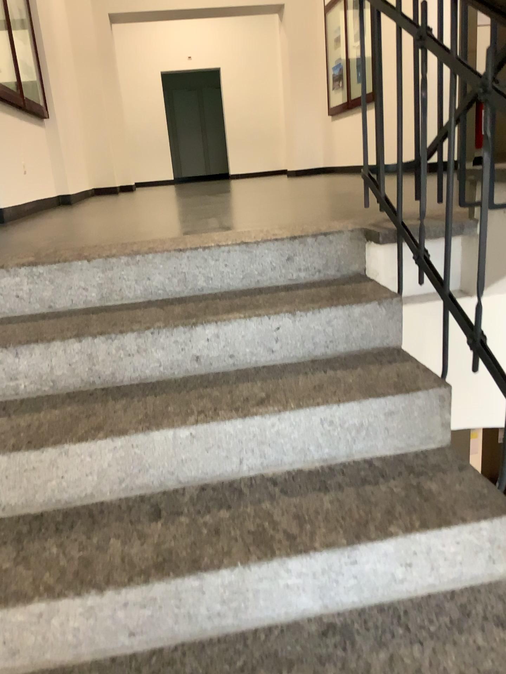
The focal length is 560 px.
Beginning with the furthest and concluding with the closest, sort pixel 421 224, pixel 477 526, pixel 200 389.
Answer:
pixel 421 224 > pixel 200 389 > pixel 477 526

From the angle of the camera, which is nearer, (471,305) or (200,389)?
(200,389)

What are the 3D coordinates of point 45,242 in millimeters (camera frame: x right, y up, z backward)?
(-804, 340, -2168)

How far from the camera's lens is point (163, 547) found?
1125 mm

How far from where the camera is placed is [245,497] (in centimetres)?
128

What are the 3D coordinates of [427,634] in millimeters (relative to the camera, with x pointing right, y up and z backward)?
(333, -580, -1060)

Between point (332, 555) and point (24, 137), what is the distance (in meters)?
3.99

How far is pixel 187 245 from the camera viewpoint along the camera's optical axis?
1.83 m

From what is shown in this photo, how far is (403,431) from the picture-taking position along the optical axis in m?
1.40

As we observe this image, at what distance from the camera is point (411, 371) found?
4.75ft

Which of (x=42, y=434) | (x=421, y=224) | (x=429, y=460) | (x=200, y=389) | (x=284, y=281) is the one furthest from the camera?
(x=284, y=281)

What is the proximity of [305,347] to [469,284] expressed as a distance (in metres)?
0.74

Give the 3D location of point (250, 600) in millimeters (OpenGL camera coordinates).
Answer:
(-3, -536, -1104)

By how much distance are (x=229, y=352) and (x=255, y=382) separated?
0.13 meters

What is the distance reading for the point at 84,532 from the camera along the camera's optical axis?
1189mm

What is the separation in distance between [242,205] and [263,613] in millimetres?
2308

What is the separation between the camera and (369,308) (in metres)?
1.61

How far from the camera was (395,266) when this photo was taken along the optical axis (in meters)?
1.85

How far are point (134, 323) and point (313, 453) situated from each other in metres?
0.62

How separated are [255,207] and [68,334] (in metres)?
1.79

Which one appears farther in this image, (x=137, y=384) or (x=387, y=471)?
(x=137, y=384)

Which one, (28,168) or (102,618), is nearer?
(102,618)

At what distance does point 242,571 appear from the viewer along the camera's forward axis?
1.08 metres
